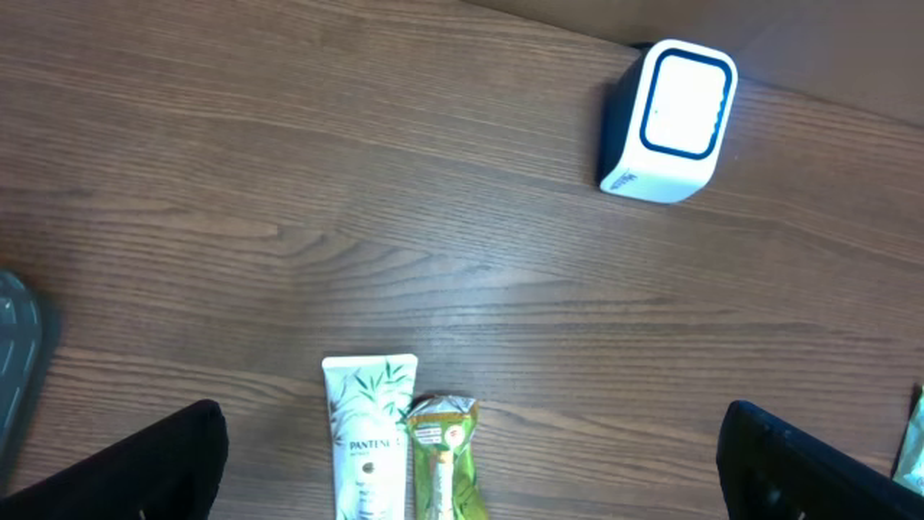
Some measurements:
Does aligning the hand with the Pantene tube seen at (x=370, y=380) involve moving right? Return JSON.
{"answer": false}
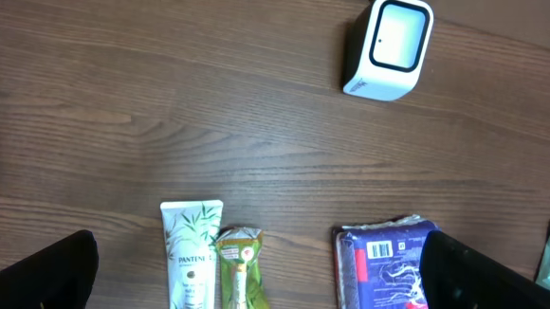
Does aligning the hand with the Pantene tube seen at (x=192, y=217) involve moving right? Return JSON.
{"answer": false}
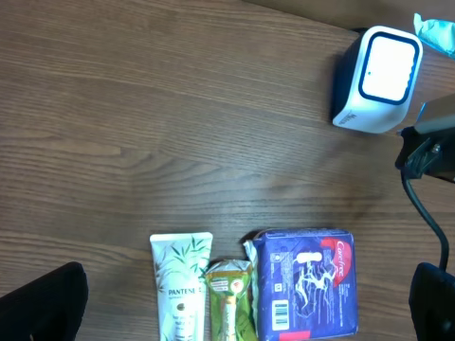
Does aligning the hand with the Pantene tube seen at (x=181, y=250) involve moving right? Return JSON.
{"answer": false}
